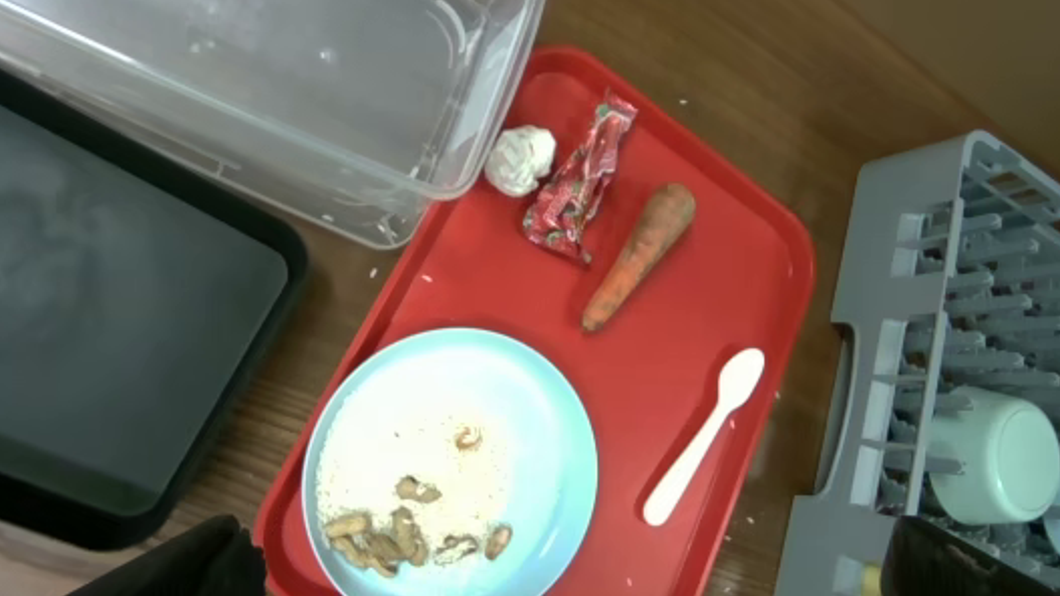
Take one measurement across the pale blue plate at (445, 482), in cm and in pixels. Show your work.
Actual size ~ 18.3 cm
Edges: (302, 482), (596, 482)
Size in the image = 596 - 302 = 294 px
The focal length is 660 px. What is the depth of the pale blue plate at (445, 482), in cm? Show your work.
Depth = focal length * actual size / size in the image = 660 * 18.3 / 294 = 41.1 cm
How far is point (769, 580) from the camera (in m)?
0.514
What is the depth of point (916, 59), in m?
0.653
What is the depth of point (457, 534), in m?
0.406
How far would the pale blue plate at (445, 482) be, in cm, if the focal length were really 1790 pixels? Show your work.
Depth = focal length * actual size / size in the image = 1790 * 18.3 / 294 = 111.4 cm
